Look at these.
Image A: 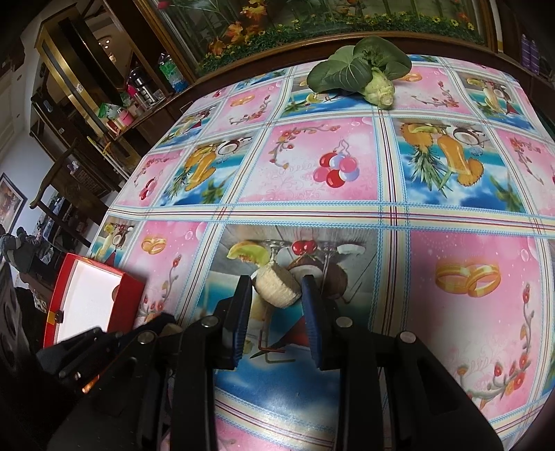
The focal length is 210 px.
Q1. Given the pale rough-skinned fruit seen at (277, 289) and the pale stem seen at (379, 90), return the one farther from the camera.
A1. The pale stem

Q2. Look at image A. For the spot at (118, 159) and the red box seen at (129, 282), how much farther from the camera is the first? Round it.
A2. 143 centimeters

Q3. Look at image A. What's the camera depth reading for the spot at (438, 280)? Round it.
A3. 10 centimeters

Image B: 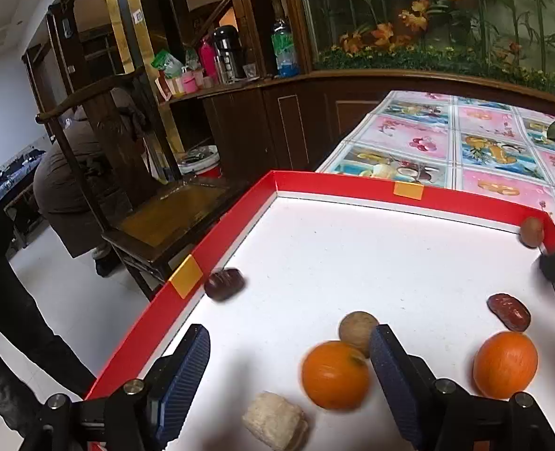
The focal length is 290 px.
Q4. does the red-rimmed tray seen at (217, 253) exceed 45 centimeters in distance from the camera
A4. No

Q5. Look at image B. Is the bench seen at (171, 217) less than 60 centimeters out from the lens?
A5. No

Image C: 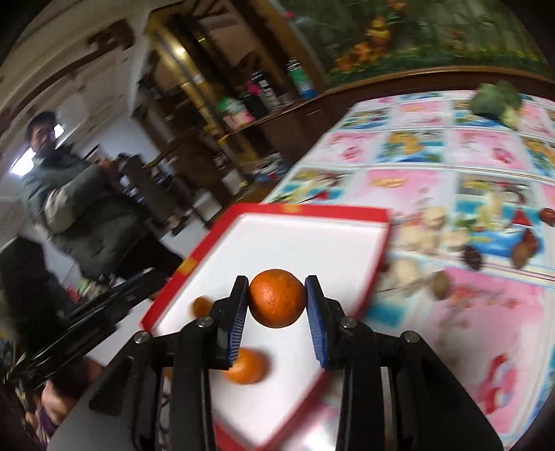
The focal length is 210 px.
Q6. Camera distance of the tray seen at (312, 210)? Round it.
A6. 27 centimeters

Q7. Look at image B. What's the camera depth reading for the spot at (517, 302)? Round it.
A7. 12 centimeters

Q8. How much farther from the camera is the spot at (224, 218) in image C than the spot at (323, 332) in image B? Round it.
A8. 21 centimeters

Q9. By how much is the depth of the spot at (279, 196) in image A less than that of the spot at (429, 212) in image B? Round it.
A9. 4 centimeters

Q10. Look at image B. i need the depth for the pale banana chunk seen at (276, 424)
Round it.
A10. 9 centimeters

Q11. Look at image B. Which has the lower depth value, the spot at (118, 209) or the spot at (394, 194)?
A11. The spot at (394, 194)

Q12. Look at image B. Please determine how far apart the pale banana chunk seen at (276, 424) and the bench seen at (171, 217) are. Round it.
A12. 88 centimeters

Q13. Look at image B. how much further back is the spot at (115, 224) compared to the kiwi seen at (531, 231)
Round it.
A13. 79 centimeters

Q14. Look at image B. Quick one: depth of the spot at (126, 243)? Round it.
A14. 83 centimeters

